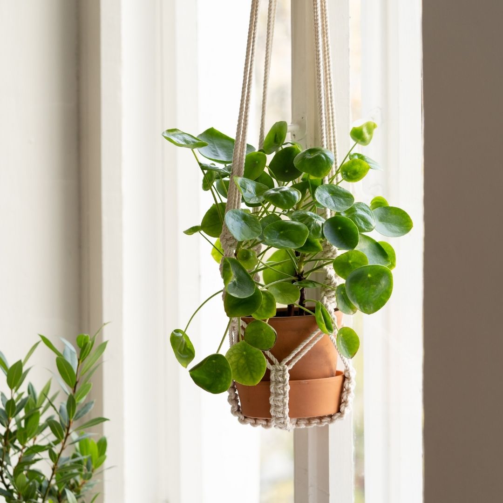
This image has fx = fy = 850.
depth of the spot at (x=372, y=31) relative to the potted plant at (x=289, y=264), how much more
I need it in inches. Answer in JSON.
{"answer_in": 7.1}

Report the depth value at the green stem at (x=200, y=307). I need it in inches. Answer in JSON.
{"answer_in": 44.5}

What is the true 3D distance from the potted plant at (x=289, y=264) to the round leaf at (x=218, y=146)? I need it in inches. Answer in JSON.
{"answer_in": 7.0}

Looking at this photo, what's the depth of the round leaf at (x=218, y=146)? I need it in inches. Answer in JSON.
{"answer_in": 42.9}

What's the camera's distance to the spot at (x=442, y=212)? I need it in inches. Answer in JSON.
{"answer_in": 32.9}

